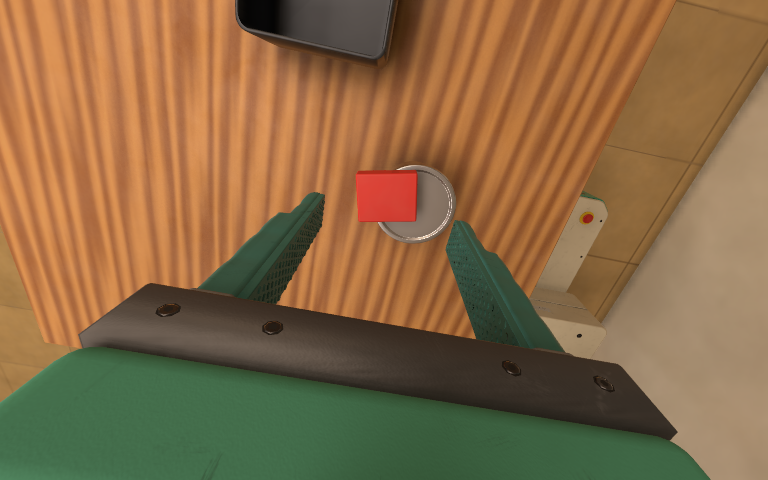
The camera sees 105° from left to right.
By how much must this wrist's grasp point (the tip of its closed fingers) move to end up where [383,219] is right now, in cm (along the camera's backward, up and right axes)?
(-9.7, 0.9, -0.3)

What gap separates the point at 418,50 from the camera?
306mm

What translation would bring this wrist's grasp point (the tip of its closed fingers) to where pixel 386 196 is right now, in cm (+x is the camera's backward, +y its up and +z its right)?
(-8.7, 3.1, 0.0)

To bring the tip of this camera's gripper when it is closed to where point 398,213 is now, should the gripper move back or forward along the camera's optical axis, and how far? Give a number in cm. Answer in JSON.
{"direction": "forward", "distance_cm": 9.4}

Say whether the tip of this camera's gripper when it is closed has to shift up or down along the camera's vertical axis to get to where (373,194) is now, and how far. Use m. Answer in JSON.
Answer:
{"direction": "up", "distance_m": 0.033}

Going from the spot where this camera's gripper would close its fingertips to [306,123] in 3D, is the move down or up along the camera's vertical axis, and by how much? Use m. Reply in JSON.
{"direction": "up", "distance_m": 0.121}

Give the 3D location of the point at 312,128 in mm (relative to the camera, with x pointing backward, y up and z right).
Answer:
(-341, 127, -82)

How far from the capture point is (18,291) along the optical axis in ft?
4.981

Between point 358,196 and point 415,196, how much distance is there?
0.185 ft

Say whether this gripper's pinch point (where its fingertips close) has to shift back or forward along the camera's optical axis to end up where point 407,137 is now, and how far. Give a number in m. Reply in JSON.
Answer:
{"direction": "forward", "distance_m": 0.134}

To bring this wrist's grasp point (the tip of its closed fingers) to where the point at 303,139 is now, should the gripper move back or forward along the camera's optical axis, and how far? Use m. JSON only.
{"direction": "forward", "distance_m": 0.139}

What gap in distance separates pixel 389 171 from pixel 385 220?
0.049m

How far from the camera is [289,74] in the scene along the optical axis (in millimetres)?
319

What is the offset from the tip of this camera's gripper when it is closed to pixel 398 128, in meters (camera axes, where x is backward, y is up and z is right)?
(-0.131, 0.115, 0.014)

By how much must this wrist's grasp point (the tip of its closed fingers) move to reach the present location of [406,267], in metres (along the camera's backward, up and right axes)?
(-0.206, -0.050, 0.029)

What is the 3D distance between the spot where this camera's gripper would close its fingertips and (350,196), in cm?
17.7

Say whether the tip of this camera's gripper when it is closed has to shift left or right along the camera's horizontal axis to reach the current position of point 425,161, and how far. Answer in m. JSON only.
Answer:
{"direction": "right", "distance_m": 0.047}

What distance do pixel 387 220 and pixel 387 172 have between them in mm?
48

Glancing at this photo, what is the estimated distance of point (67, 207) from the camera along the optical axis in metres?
0.392

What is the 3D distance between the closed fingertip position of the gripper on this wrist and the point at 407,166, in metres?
0.113
